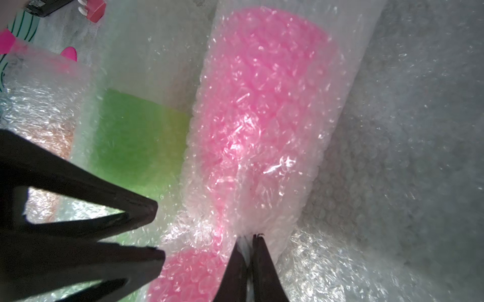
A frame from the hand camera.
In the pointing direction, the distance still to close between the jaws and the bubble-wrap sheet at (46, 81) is 10.7 cm.
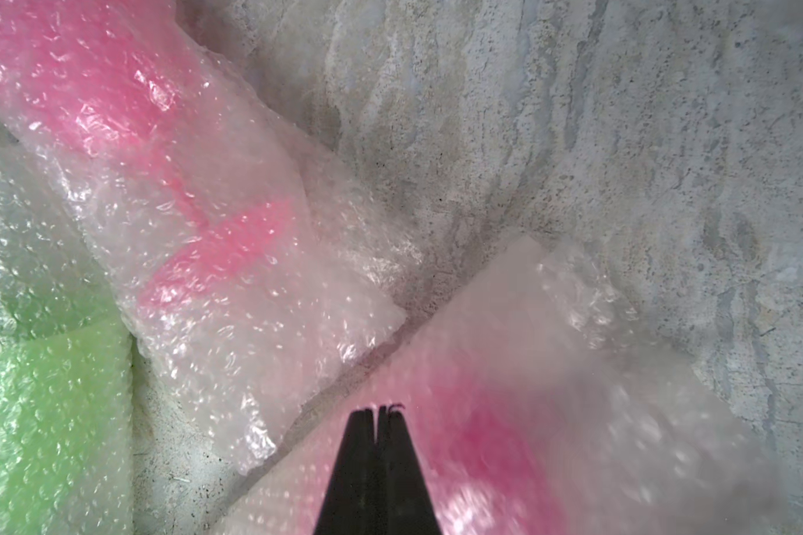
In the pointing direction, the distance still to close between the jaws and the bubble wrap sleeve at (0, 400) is 5.7 cm.
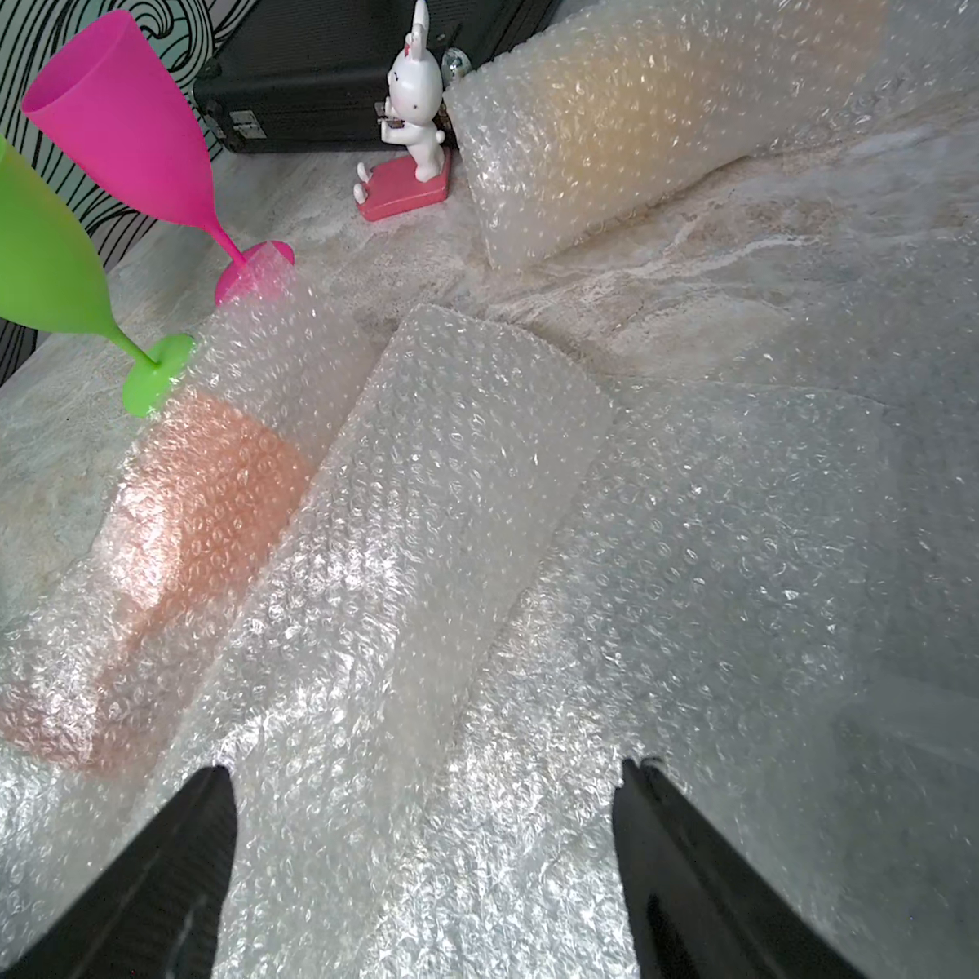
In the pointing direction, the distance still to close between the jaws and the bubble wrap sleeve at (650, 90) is 27.6 cm.
